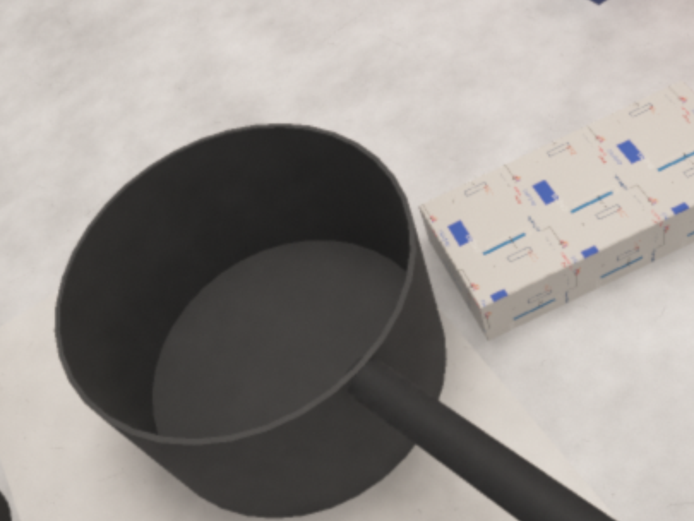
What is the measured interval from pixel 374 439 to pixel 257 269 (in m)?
0.181

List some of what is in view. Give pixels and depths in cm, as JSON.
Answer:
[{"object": "box", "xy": [593, 208], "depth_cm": 51.2}, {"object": "pot", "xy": [275, 321], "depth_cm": 56.6}]

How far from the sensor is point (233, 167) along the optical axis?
1.758 feet

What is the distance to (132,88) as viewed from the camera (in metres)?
0.749

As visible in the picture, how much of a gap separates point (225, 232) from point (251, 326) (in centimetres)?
6.5

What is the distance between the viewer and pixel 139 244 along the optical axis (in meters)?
0.536

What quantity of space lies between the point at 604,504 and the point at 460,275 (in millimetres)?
148

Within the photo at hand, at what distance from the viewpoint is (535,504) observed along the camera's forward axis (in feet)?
1.078

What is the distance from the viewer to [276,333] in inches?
22.05

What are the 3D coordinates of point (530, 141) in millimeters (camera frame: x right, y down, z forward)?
(128, -83, 605)

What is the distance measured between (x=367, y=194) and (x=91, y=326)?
0.178 meters

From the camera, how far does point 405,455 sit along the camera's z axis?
49.2cm

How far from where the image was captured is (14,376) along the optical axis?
60.0 centimetres

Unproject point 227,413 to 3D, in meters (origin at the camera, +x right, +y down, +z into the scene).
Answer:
(-0.074, 0.095, 0.536)

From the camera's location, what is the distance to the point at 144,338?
21.91 inches
